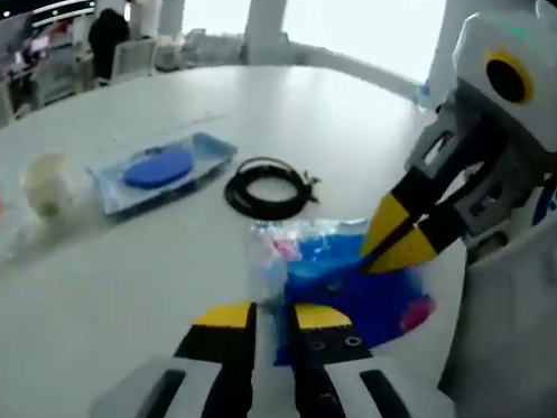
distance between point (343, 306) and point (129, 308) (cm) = 17.2
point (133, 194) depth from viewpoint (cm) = 25.5
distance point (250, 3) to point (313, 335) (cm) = 343.4
